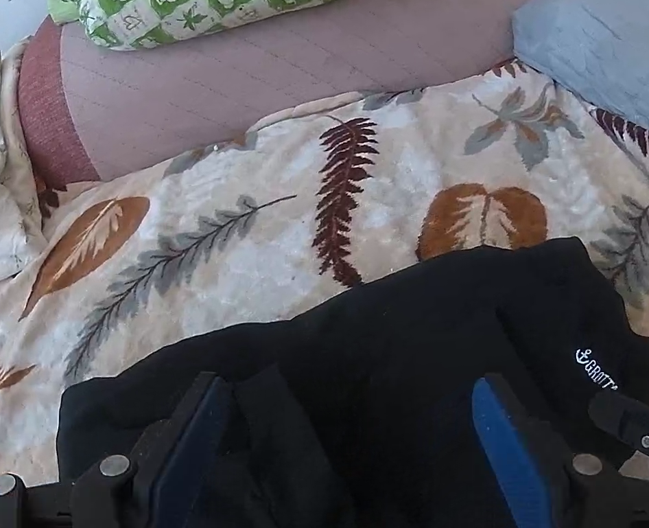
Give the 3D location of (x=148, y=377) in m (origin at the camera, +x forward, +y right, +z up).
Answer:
(0.237, -0.109, -0.069)

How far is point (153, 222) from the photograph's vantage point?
382 millimetres

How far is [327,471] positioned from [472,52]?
0.531 m

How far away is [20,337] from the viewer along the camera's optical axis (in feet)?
1.014

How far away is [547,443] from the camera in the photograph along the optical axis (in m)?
0.076

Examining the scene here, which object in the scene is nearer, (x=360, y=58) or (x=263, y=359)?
(x=263, y=359)

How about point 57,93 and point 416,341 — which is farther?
point 57,93

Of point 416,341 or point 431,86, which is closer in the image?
point 416,341

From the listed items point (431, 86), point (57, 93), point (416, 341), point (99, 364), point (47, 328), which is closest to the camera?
point (416, 341)

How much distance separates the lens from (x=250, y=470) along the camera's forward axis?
0.562ft

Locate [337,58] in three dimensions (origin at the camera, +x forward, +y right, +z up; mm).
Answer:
(460, 13, 244)

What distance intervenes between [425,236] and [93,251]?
1.031 ft

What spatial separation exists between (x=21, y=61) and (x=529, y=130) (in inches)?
26.12

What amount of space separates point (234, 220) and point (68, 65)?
11.94 inches

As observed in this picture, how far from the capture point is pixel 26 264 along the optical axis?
0.377m

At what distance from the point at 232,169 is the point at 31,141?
11.01 inches

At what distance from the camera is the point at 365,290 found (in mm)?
260

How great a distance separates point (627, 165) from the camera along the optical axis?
12.69 inches

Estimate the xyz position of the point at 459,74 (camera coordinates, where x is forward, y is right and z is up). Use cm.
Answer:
(50.5, 17.8, 25.5)

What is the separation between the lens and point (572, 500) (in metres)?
0.061

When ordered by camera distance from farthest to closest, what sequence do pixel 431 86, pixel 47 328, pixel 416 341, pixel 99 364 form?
pixel 431 86 → pixel 47 328 → pixel 99 364 → pixel 416 341

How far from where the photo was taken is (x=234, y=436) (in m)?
0.184

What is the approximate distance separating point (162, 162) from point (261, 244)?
0.214 m
